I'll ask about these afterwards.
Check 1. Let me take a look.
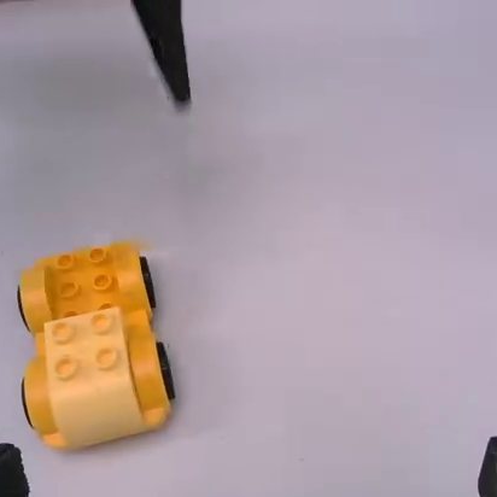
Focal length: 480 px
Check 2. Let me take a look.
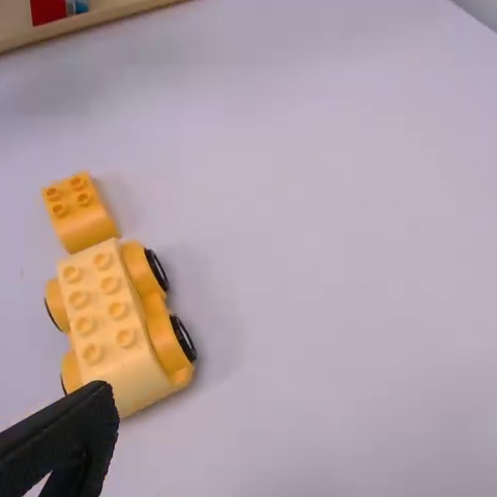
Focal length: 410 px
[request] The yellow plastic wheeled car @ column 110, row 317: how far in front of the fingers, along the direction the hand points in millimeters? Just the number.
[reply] 94
